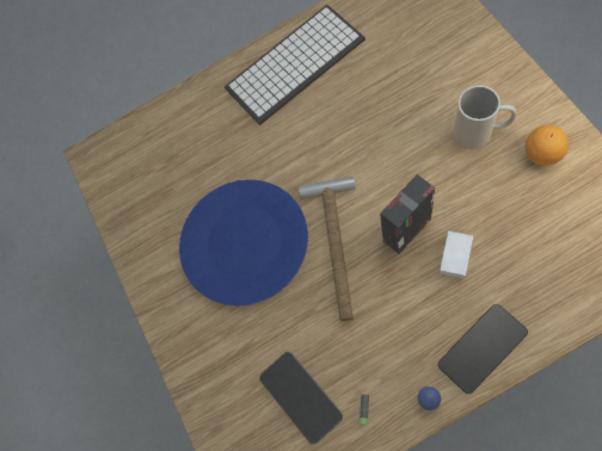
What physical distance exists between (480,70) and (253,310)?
675 millimetres

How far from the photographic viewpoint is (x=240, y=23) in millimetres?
2276

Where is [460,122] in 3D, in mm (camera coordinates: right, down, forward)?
(296, -191, 1014)

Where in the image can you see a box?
(407, 214)

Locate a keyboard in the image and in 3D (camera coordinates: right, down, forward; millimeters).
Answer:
[294,63], at (-14, -352, 1199)

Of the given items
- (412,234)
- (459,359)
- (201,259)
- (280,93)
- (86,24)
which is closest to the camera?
(459,359)

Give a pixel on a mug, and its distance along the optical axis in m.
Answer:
[479, 109], 1.061 m

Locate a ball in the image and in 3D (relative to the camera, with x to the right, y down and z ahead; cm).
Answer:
(429, 397), at (21.4, 28.8, 89.3)

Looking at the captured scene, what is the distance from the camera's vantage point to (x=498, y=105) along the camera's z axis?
97.7cm

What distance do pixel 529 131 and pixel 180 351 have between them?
0.80m

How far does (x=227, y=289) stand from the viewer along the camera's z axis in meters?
1.05

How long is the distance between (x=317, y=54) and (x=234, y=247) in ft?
1.52

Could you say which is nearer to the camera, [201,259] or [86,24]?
[201,259]

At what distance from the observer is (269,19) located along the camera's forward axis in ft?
7.40

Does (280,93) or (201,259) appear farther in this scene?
(280,93)

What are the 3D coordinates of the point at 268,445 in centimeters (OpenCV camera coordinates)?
(-5.8, 39.1, 95.0)

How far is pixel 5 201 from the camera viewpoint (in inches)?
85.84

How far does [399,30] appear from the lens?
3.938 feet

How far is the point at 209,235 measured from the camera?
1.11 meters

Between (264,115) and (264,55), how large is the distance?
152mm

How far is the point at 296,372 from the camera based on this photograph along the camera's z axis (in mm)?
977
